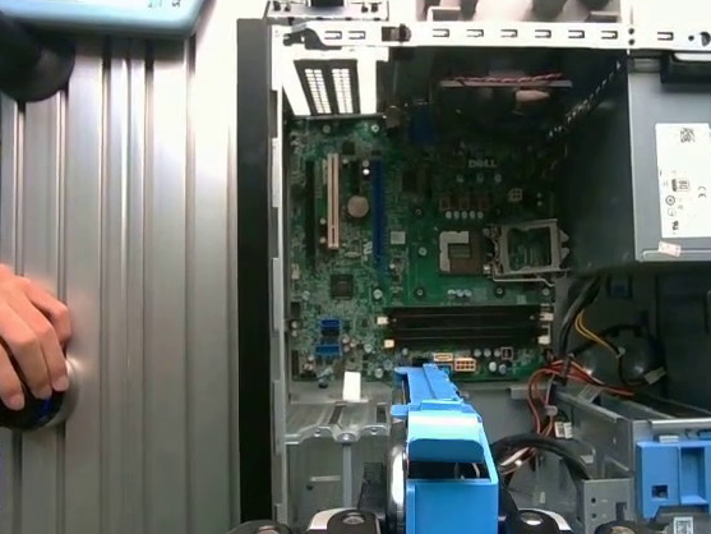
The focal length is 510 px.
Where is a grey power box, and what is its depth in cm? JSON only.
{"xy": [659, 183], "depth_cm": 33.6}
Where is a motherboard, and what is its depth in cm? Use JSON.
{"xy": [429, 251], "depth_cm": 46.9}
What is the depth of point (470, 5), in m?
0.48
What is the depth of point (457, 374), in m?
0.47
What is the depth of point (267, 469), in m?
0.30
